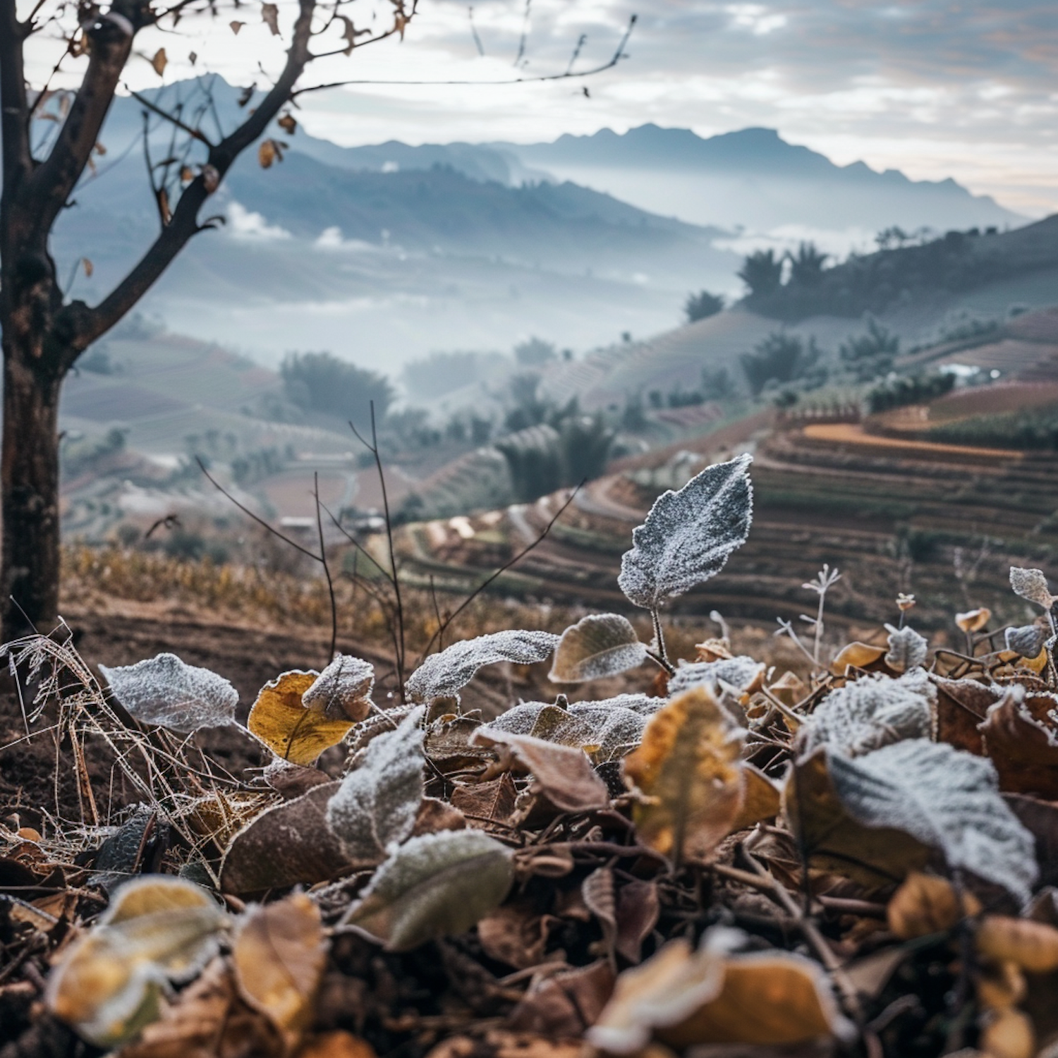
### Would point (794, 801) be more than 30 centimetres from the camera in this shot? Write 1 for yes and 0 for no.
1

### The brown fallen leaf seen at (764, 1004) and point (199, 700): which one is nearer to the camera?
The brown fallen leaf seen at (764, 1004) is in front.

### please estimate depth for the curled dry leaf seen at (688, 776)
The camera is 54.2 centimetres from the curled dry leaf seen at (688, 776).

